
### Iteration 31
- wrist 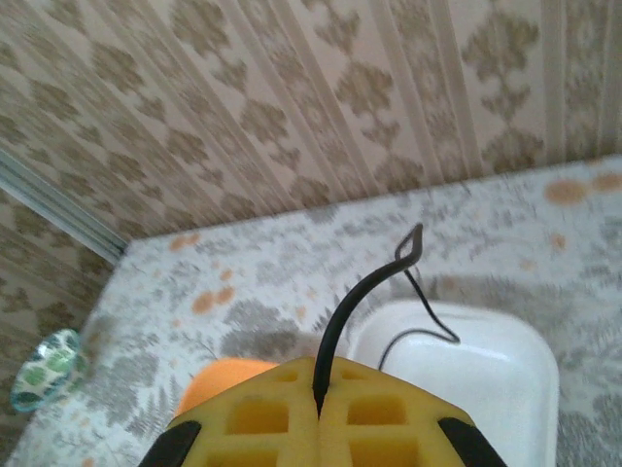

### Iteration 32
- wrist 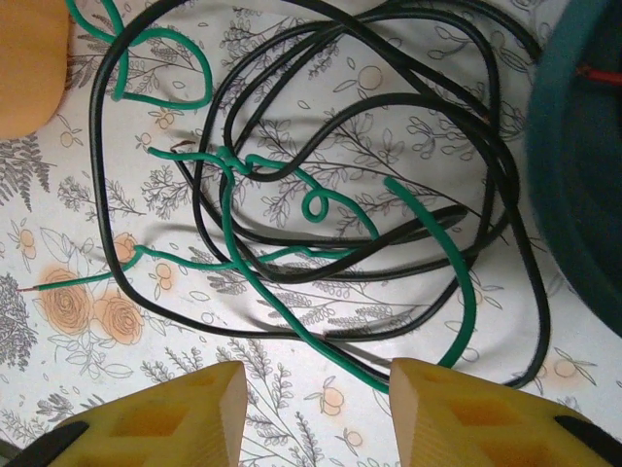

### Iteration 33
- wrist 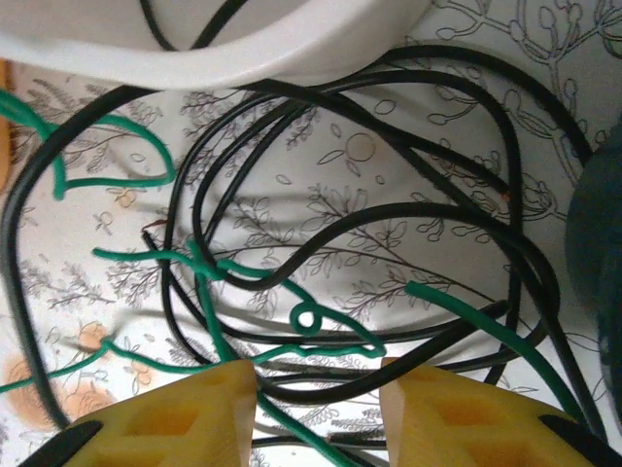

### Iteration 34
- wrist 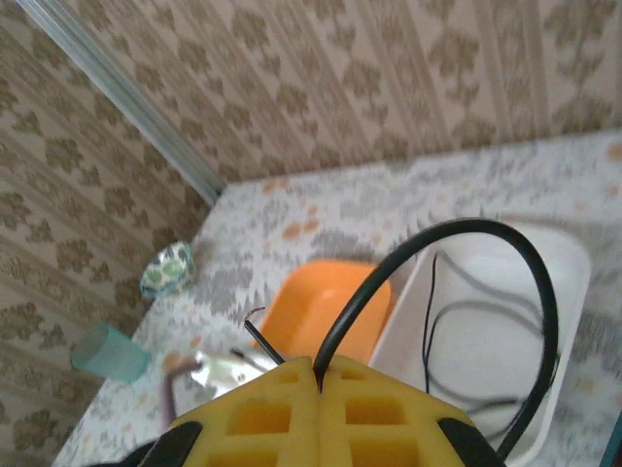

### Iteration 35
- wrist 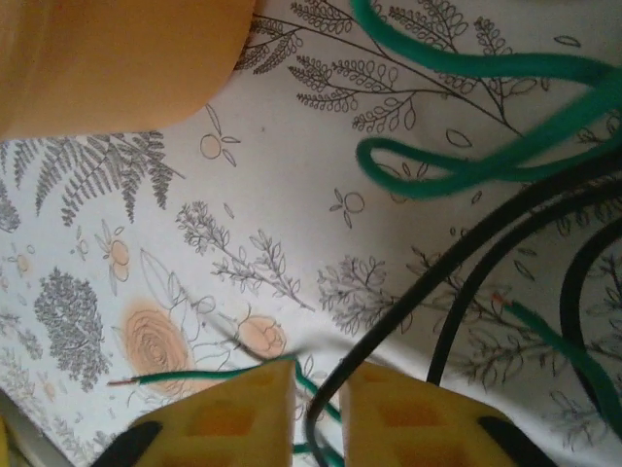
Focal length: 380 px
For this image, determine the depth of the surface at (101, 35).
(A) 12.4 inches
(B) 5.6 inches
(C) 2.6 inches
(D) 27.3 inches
C

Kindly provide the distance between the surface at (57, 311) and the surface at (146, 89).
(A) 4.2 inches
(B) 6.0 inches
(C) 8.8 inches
B

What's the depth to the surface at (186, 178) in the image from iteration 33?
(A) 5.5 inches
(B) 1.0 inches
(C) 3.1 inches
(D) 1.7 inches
A

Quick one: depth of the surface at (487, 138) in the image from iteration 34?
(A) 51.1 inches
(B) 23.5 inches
B

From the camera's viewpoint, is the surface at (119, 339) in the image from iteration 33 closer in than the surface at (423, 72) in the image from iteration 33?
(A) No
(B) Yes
A

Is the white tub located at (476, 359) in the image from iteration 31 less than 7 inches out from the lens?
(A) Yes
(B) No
B

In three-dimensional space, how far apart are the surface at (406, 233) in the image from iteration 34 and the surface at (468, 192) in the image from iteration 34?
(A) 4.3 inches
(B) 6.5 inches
A

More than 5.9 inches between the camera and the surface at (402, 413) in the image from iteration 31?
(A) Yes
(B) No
B

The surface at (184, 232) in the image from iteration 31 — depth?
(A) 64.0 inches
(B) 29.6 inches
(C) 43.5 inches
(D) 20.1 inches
B

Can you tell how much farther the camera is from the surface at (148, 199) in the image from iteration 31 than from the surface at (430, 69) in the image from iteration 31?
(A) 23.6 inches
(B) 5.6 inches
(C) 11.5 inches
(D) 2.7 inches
C

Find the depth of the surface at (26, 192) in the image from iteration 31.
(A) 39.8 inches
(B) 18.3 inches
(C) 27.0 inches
C

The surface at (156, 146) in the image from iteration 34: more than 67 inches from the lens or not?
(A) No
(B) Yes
A

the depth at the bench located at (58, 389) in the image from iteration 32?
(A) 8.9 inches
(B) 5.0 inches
A

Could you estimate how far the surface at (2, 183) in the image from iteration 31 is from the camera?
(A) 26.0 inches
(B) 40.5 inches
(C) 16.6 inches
A

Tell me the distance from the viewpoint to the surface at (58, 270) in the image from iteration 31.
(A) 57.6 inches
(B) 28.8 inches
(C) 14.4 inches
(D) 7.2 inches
B

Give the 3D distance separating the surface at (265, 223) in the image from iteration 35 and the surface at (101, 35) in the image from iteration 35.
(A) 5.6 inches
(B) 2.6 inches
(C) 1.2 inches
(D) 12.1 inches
B

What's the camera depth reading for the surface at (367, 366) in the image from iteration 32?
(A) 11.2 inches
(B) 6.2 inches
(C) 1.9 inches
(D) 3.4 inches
B

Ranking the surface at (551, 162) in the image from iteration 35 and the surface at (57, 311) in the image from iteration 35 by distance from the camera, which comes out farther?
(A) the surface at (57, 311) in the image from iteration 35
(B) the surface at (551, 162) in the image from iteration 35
A

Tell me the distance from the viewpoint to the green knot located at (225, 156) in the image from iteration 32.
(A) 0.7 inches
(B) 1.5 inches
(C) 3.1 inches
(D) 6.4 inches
D

